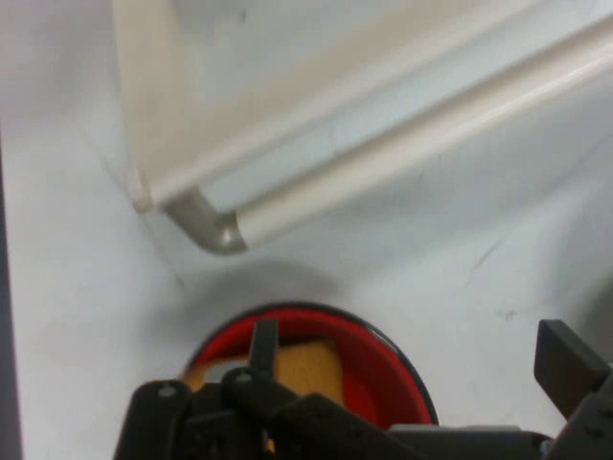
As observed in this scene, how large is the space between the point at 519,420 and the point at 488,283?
85 mm

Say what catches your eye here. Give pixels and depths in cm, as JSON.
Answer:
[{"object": "toast", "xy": [309, 373], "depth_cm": 34.9}, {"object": "red bowl", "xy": [383, 369], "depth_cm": 34.6}]

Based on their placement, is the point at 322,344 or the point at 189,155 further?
the point at 322,344

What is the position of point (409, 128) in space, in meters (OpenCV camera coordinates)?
(0.046, -0.045, 0.260)

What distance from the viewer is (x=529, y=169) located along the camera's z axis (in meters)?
0.36

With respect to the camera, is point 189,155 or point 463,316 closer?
point 189,155

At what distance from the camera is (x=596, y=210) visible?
35.1cm

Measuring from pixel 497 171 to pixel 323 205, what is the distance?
148 mm

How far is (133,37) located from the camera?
1.011 feet

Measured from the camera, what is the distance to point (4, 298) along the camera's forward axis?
0.45 m

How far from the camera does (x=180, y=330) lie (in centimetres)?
41.4

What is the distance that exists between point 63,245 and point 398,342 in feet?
0.85

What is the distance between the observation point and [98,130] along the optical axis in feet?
1.43

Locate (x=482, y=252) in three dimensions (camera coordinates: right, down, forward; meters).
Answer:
(0.110, 0.015, 0.366)

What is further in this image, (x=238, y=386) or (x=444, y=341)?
(x=444, y=341)

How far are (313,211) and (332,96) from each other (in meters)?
0.06

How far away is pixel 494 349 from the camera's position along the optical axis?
36.2cm

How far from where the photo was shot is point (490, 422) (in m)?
0.36
